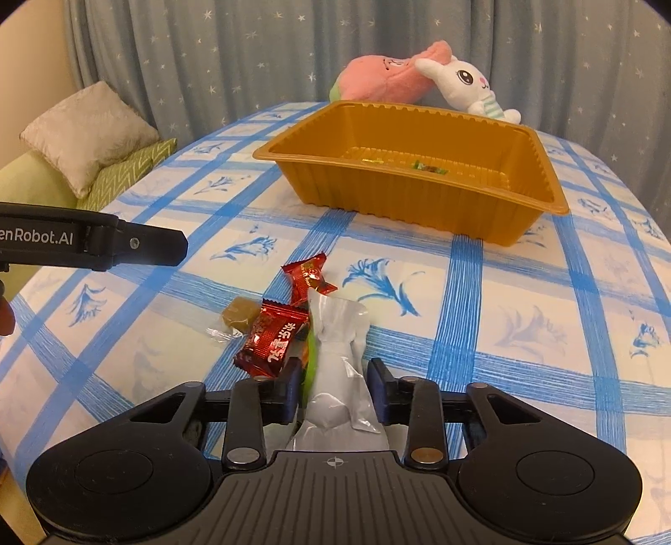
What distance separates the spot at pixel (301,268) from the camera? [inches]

The depth is 8.2 inches.

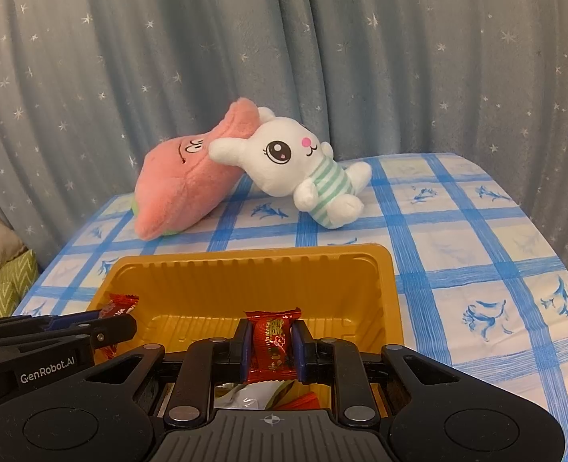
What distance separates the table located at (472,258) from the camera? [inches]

The depth is 11.4 inches.

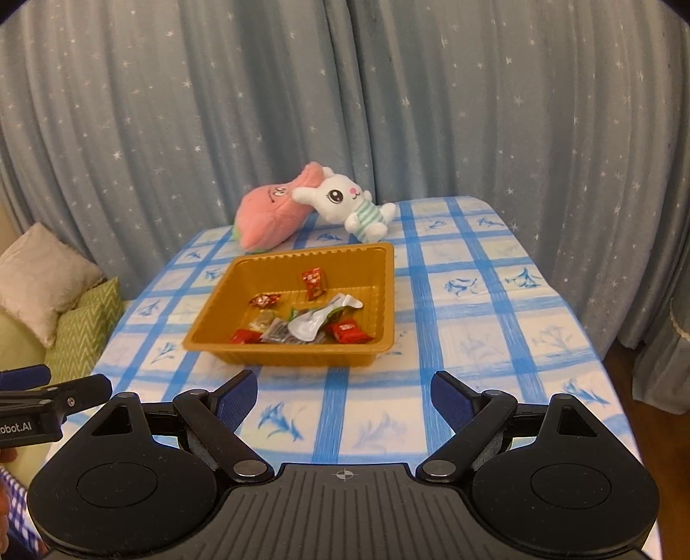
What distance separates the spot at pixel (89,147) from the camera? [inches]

The depth is 30.0 inches.

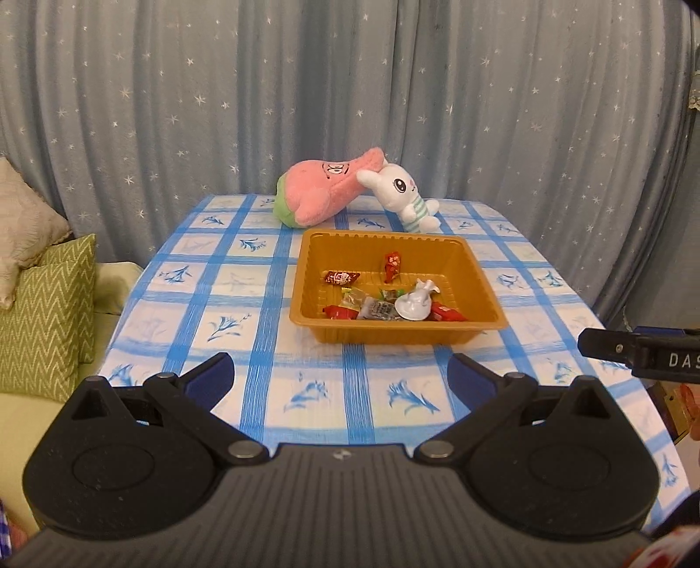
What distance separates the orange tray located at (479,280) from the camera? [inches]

The depth is 17.5 inches.

